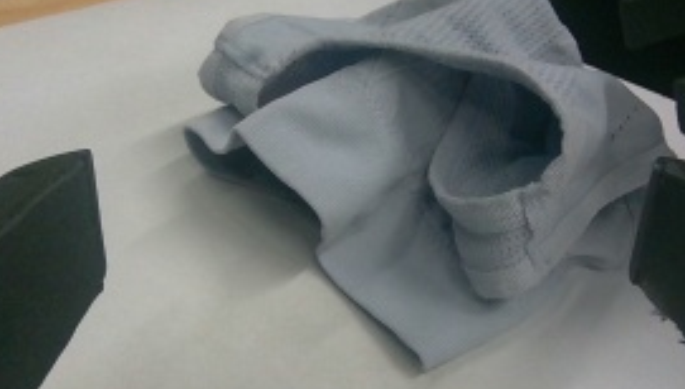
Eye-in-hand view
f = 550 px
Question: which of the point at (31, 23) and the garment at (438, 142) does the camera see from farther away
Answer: The farther one is the point at (31, 23).

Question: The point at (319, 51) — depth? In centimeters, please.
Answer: I'd estimate 24 centimeters.

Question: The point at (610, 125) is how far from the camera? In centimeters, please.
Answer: It's 23 centimeters away.

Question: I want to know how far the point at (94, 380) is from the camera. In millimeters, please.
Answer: Approximately 198 millimeters.

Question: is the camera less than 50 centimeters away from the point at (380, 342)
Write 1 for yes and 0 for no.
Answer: 1

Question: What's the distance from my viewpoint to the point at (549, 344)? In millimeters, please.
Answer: Maybe 249 millimeters.

